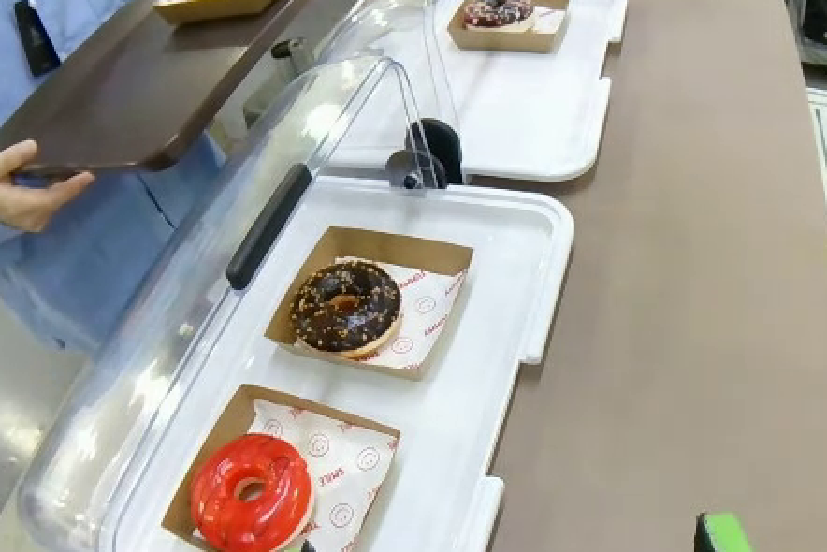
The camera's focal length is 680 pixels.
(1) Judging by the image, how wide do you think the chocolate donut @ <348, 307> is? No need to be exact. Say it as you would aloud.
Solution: Four inches
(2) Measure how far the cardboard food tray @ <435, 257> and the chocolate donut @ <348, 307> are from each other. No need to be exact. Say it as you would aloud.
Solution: Four inches
